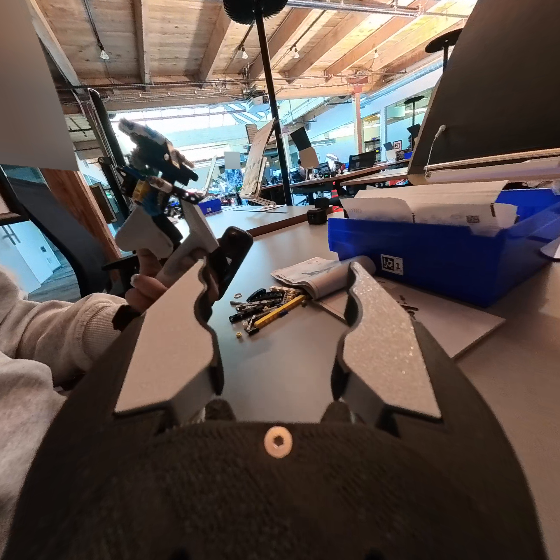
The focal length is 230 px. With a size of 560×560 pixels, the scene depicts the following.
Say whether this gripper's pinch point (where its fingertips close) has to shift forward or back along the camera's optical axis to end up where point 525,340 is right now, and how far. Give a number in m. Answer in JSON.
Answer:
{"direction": "forward", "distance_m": 0.081}

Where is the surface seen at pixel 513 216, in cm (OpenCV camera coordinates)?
(26.2, -7.1, 26.4)

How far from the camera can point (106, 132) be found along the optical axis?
0.693 metres

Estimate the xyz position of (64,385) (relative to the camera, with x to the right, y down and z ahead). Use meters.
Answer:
(-0.264, 0.128, 0.287)

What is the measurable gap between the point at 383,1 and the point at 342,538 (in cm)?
622.0

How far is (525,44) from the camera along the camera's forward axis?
362 millimetres

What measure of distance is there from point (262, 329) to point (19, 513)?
300 mm

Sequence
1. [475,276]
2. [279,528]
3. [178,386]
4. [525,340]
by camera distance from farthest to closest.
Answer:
[475,276] → [525,340] → [178,386] → [279,528]

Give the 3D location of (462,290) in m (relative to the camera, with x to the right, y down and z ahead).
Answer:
(0.235, 0.013, 0.303)

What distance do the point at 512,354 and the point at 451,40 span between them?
3.896 m

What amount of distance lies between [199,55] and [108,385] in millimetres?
6658

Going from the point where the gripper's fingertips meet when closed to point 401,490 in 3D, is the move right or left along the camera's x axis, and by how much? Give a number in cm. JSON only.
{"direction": "right", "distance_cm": 2.2}

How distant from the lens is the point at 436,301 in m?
0.315

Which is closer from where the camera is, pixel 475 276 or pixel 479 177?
pixel 475 276

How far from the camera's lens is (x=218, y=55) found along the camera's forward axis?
432.6 cm

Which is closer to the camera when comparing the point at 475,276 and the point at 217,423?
the point at 217,423

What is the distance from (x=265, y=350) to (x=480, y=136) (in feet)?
1.629

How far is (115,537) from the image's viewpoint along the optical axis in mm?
38

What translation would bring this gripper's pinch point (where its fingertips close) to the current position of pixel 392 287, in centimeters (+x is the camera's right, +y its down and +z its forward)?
(17.6, 2.6, 21.5)

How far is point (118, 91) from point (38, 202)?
5732 mm

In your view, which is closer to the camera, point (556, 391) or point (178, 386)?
point (178, 386)

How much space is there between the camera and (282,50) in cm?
487.1

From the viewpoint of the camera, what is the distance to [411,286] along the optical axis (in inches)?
14.47

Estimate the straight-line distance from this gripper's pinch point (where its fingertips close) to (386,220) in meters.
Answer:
0.278

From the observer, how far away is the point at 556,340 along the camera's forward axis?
0.226 m

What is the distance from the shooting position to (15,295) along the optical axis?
309 mm

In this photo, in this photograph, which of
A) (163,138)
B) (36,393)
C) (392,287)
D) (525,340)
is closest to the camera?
(163,138)
